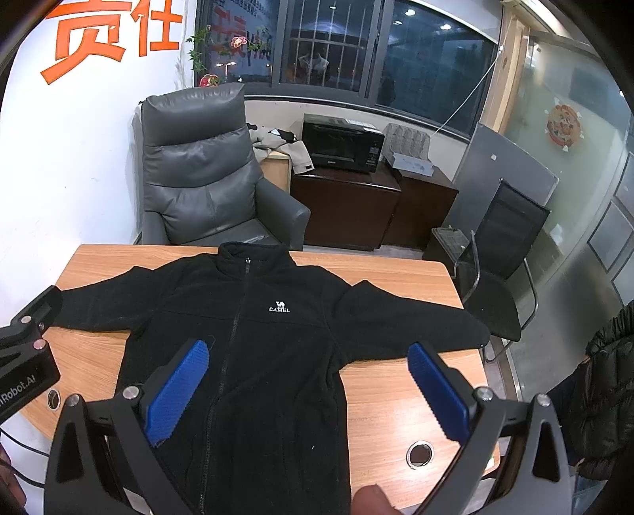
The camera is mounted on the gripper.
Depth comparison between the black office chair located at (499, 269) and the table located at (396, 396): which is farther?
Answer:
black office chair
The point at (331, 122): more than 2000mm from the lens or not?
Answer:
No
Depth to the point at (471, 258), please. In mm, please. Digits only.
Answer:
1113
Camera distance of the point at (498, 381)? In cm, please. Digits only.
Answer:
109.1
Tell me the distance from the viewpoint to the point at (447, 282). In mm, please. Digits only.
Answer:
661
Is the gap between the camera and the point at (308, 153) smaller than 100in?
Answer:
Yes
